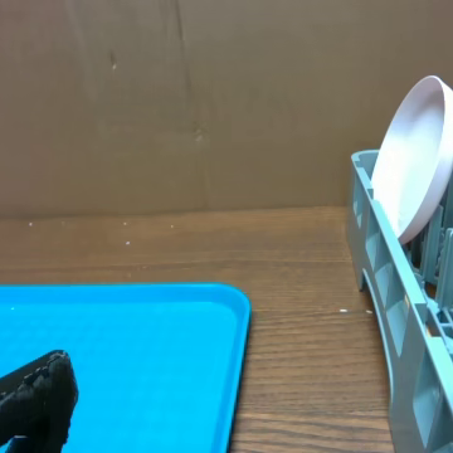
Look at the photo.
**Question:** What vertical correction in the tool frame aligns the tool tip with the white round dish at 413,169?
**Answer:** down 2.4 inches

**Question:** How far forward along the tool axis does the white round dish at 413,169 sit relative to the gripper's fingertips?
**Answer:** roughly 14.4 inches

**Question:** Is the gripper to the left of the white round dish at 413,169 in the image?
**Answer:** yes

